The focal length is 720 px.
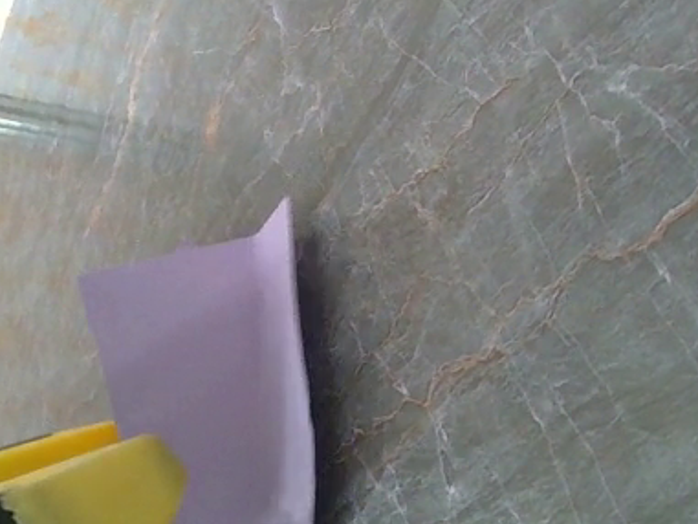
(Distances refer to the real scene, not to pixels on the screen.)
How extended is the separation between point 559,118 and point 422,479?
0.097m

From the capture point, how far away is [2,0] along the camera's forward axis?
73.1 cm

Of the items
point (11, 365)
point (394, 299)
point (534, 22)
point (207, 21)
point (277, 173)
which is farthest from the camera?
point (11, 365)

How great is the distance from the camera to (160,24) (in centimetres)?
38.1

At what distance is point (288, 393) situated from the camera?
23.4 centimetres

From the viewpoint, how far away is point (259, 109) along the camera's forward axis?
282 mm

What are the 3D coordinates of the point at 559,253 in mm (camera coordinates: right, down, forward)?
(46, -2, 155)

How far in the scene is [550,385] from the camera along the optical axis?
153 millimetres

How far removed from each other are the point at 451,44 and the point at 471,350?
0.081 metres

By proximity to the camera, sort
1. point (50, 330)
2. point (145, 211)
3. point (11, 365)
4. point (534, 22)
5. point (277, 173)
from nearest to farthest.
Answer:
1. point (534, 22)
2. point (277, 173)
3. point (145, 211)
4. point (50, 330)
5. point (11, 365)

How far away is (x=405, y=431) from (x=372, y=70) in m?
0.108

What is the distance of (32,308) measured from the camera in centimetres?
57.5

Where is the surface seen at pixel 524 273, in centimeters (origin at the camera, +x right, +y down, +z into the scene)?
(4.1, 0.3, 16.3)

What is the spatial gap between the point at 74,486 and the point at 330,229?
0.114 meters

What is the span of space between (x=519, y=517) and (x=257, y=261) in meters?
0.128

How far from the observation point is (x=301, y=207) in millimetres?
249

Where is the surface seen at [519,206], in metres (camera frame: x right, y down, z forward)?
(0.040, -0.013, 0.167)

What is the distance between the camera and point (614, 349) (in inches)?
5.55

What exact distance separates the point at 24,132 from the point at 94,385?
0.306 metres

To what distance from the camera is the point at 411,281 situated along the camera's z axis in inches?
7.76

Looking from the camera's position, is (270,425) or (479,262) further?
(270,425)

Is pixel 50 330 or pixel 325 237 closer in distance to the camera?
pixel 325 237
